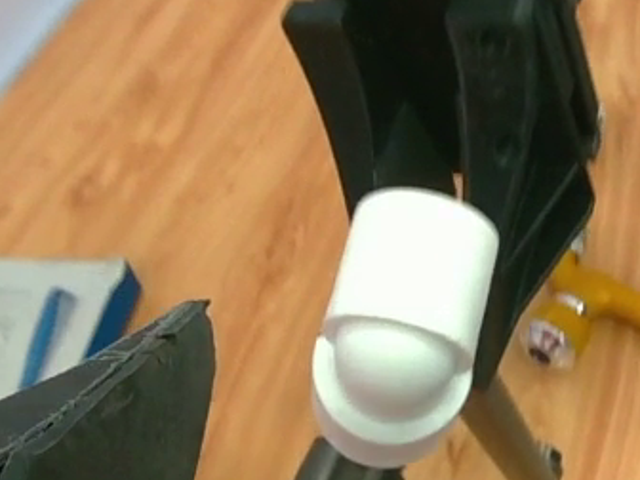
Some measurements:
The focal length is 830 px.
1. In this image, is the white elbow fitting narrower than 0.02 metres?
No.
2. What is the real-world size of the white elbow fitting at its longest in metres?
0.062 metres.
